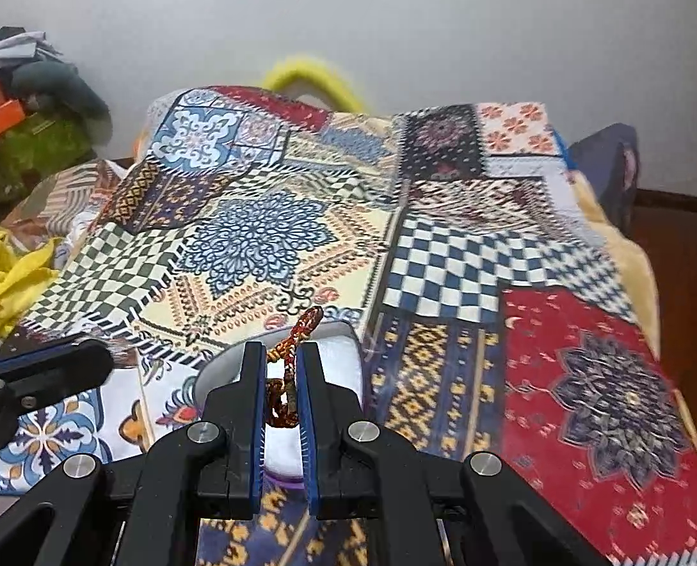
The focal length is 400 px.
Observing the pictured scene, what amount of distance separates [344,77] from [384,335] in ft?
4.008

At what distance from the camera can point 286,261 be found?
30.1 cm

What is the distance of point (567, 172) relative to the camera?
528 mm

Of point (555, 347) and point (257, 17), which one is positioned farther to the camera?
point (257, 17)

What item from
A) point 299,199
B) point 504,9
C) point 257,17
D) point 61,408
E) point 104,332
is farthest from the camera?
point 257,17

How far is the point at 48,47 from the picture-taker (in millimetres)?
1082

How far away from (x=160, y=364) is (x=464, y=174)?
0.491m

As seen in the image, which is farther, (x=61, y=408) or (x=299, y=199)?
(x=299, y=199)

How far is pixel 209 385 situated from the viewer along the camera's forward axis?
0.681ft

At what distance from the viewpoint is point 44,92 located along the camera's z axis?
1089 millimetres

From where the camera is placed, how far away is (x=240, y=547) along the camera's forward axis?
162 mm

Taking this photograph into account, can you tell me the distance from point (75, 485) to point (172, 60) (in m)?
1.580

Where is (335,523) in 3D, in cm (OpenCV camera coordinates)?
(-0.1, 12.0, 17.2)

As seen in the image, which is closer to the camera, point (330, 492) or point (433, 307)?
point (330, 492)

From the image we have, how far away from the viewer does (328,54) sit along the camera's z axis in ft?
3.881

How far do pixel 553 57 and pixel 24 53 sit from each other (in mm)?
2030

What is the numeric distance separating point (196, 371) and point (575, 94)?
1471 mm

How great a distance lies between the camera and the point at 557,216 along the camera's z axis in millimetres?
466

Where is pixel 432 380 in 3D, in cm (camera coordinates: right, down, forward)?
(5.2, 5.9, 23.1)

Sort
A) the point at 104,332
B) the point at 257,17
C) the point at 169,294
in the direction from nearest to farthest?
the point at 104,332
the point at 169,294
the point at 257,17

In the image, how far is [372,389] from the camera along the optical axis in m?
0.231

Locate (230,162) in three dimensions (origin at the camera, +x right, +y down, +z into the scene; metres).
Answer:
(-0.171, -0.177, 0.543)

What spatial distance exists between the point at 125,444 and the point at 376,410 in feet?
0.507
